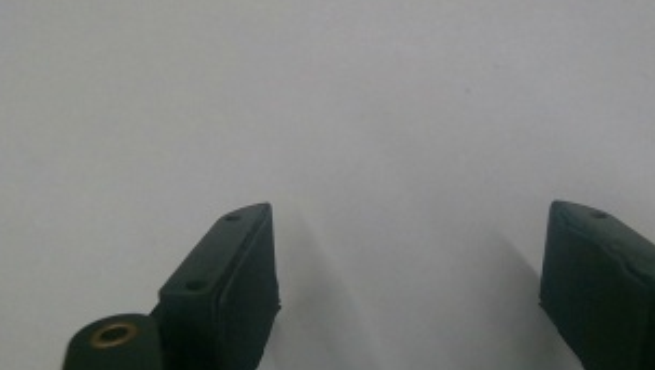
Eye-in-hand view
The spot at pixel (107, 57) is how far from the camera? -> About 6.5 in
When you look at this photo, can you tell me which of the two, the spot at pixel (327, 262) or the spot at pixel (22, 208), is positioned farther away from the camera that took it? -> The spot at pixel (22, 208)
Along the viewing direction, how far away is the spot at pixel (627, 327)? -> About 2.4 in
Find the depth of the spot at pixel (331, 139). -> About 5.3 in
